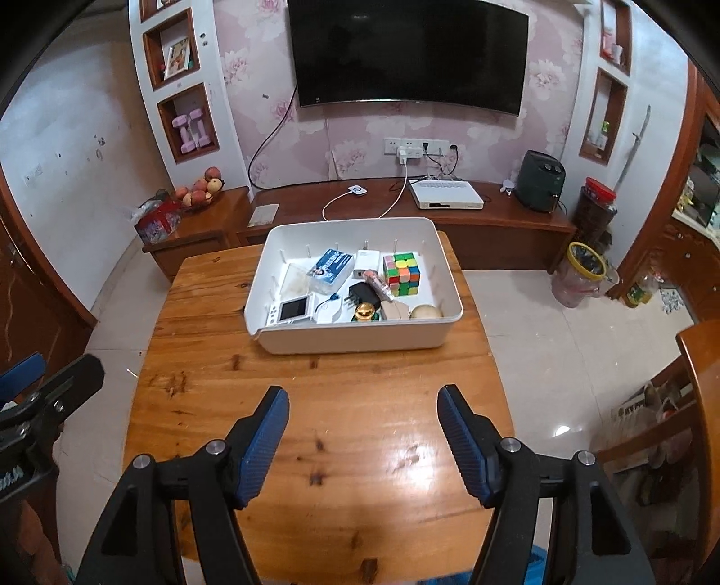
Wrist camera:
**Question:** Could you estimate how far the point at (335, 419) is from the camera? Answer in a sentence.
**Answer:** From the viewpoint of this photo, the point at (335, 419) is 0.360 m away.

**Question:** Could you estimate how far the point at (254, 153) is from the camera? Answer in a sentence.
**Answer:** From the viewpoint of this photo, the point at (254, 153) is 1.157 m away.

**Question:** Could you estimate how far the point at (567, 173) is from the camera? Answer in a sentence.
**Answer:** From the viewpoint of this photo, the point at (567, 173) is 1.108 m away.

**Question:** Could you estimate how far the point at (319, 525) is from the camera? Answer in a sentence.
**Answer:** From the viewpoint of this photo, the point at (319, 525) is 0.273 m away.

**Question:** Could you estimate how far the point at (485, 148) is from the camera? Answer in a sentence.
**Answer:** From the viewpoint of this photo, the point at (485, 148) is 1.157 m away.

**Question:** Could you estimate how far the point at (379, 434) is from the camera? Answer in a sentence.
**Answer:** From the viewpoint of this photo, the point at (379, 434) is 0.345 m away.

